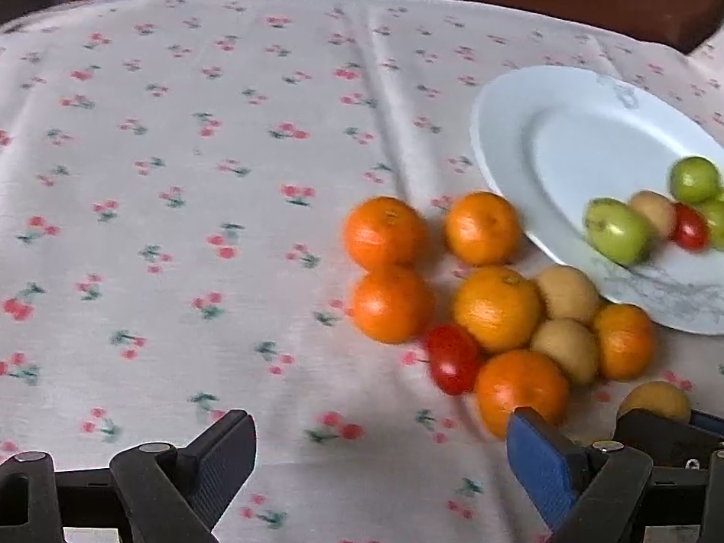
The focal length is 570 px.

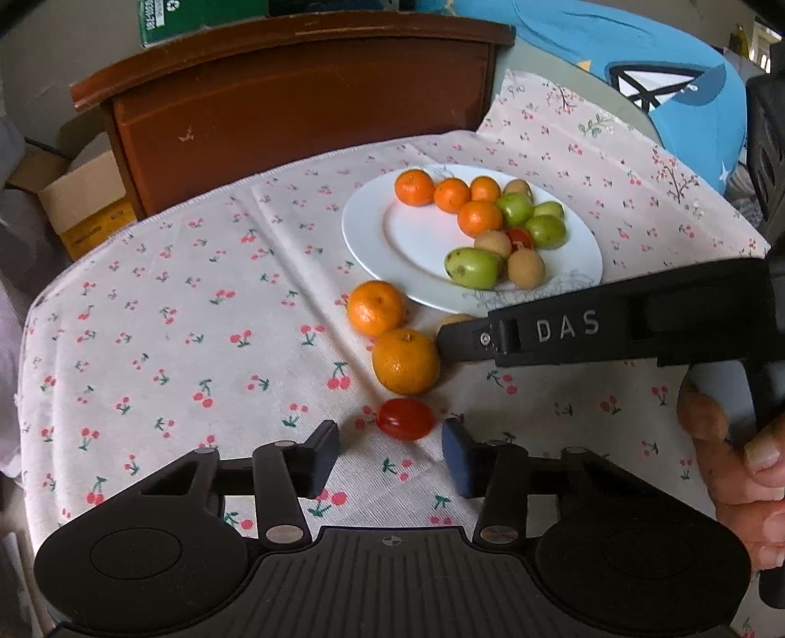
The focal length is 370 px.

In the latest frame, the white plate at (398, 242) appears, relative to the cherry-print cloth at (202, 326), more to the right.
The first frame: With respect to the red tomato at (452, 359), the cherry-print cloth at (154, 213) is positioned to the left in the frame.
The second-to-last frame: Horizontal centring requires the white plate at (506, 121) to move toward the left.
